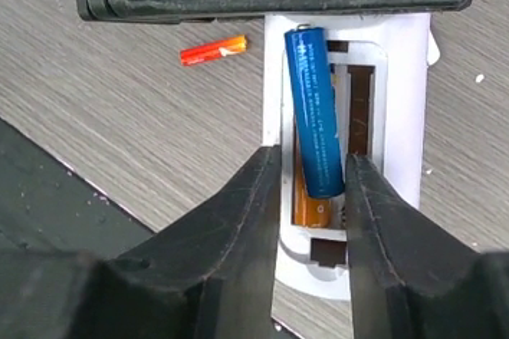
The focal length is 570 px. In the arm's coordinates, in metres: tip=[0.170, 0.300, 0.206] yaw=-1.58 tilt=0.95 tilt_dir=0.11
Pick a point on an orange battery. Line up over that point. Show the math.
Orange battery: pixel (230, 46)
Spot straight below the gripper: (310, 165)
Gap right in the image ≈ -0.083 m
Gap up in the image ≈ 0.062 m
Image right, in the arm's axes = (cos(yaw), sin(yaw)) = (cos(-1.58), sin(-1.58)) = (-0.009, -1.000)
Image up, in the arm's axes = (-sin(yaw), cos(yaw)) = (1.000, -0.009)
Move = gap right × image right + gap up × image up = -0.083 × (-0.009, -1.000) + 0.062 × (1.000, -0.009) = (0.063, 0.082) m
New position = tip + move = (0.170, 0.300) + (0.063, 0.082) = (0.233, 0.382) m
Distance to move = √(0.063² + 0.082²) = 0.103 m
Lined up before moving (within 0.02 m)? 0.103 ≥ 0.02, so no
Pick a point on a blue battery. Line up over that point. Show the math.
Blue battery: pixel (308, 53)
Spot straight below the gripper: (310, 165)
Gap right in the image ≈ 0.002 m
Gap up in the image ≈ 0.029 m
Image right, in the arm's axes = (cos(yaw), sin(yaw)) = (cos(-1.58), sin(-1.58)) = (-0.009, -1.000)
Image up, in the arm's axes = (-sin(yaw), cos(yaw)) = (1.000, -0.009)
Move = gap right × image right + gap up × image up = 0.002 × (-0.009, -1.000) + 0.029 × (1.000, -0.009) = (0.029, -0.002) m
New position = tip + move = (0.170, 0.300) + (0.029, -0.002) = (0.199, 0.298) m
Distance to move = √(0.029² + (-0.002)²) = 0.029 m
Lined up before moving (within 0.02 m)? 0.029 ≥ 0.02, so no
